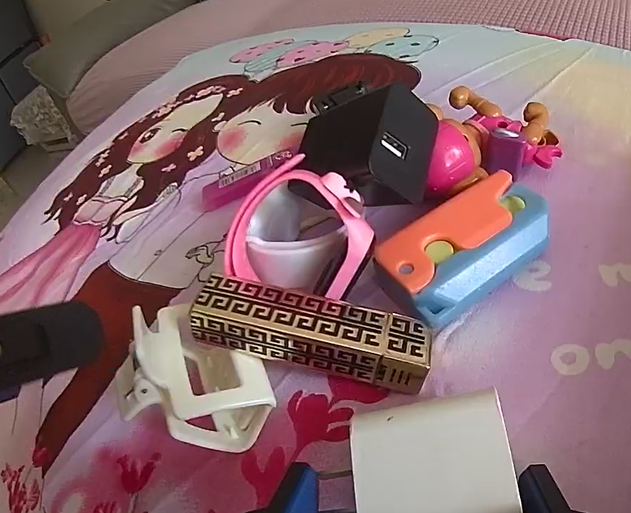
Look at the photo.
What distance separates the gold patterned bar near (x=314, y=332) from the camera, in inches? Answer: 5.4
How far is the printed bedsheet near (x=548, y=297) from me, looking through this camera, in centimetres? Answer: 14.4
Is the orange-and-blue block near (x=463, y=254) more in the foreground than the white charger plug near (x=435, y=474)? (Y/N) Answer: N
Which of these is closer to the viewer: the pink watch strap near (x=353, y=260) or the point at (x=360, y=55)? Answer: pink watch strap near (x=353, y=260)
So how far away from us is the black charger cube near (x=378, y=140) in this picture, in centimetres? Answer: 14.8
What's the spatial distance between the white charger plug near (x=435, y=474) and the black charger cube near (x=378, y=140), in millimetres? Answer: 108
